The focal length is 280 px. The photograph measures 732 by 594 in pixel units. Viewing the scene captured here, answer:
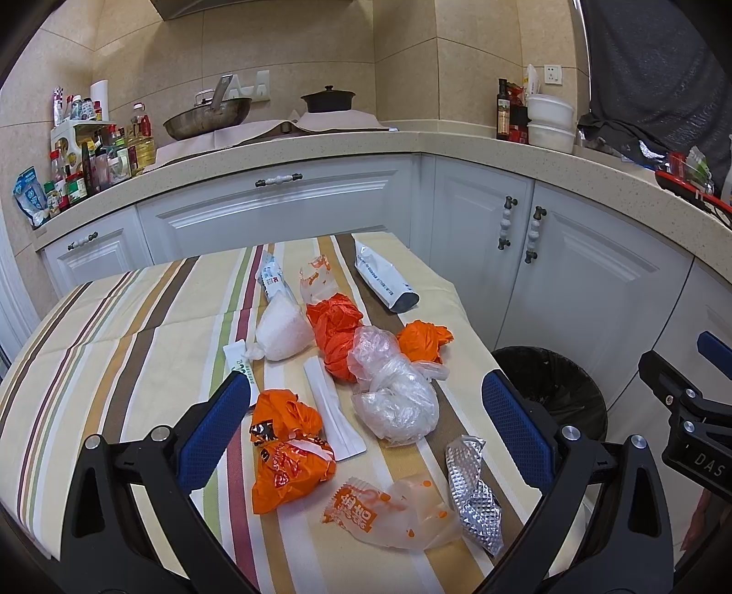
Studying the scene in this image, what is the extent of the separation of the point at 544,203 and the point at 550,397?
37.6 centimetres

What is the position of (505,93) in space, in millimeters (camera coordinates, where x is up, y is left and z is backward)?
(678, -464, -684)

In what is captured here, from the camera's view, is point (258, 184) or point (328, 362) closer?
point (328, 362)

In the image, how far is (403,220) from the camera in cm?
84.2

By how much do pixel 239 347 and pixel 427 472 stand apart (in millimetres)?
195

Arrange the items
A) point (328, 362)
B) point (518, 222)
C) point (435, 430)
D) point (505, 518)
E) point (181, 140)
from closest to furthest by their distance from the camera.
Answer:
point (505, 518), point (435, 430), point (328, 362), point (518, 222), point (181, 140)

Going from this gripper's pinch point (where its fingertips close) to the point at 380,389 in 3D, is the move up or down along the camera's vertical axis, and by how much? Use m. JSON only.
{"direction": "down", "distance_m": 0.027}

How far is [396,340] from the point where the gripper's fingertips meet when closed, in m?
0.065

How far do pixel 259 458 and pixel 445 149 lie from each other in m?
0.713

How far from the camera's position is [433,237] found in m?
0.815

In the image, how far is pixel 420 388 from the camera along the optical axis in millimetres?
173

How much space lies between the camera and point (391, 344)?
7.37 inches

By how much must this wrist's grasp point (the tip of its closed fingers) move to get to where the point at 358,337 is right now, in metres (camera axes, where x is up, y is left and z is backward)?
(0.007, 0.006, -0.056)

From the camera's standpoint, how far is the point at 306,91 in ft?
3.146

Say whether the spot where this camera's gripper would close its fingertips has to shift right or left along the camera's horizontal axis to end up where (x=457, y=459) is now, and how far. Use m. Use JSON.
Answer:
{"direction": "right", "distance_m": 0.054}

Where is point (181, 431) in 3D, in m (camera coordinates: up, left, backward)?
(-0.042, 0.057, -0.066)

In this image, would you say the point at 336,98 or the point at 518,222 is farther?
the point at 336,98

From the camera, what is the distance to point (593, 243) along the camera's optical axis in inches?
13.99

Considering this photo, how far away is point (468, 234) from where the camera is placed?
66.5 cm

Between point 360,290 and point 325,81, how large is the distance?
44.76 inches

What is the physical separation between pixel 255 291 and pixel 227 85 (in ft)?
1.797

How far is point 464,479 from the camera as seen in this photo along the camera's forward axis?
5.18 inches

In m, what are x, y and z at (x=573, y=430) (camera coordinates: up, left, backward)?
(-0.042, -0.064, -0.063)

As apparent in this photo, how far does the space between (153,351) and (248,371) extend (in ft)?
0.447

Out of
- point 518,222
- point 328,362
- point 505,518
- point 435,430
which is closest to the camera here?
point 505,518

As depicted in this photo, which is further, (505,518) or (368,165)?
(368,165)

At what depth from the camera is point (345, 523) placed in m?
0.112
